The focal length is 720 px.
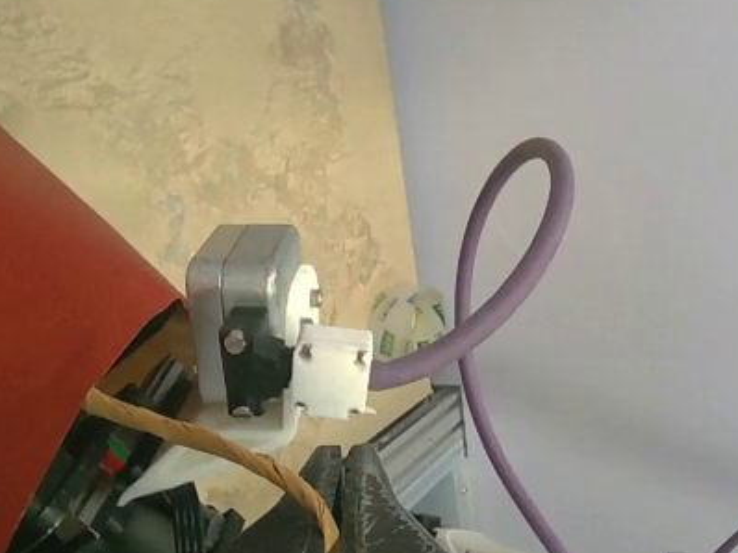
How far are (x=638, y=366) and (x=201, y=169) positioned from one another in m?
0.508

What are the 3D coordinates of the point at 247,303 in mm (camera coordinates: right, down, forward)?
(-30, 7, 177)

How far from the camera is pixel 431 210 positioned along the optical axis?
882 millimetres

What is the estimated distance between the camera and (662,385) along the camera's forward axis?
0.772 meters

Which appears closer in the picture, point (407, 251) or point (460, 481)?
point (407, 251)

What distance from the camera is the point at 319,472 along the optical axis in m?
0.124

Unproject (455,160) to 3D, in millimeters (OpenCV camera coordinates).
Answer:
(100, -133, 851)

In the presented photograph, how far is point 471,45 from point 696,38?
0.232m

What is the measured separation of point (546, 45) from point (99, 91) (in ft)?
1.524

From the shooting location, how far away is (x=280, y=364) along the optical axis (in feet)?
0.600

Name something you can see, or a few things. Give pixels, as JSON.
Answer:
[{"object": "thin twisted brown handle", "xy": [210, 442]}]

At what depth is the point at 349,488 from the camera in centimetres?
11.2

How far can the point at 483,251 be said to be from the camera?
0.859 m

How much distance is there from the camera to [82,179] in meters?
0.494

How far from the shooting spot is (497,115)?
2.658 feet

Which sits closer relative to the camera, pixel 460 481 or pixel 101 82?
pixel 101 82

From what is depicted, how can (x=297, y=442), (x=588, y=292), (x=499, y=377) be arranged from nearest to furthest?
1. (x=297, y=442)
2. (x=588, y=292)
3. (x=499, y=377)

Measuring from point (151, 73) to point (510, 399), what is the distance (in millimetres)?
562
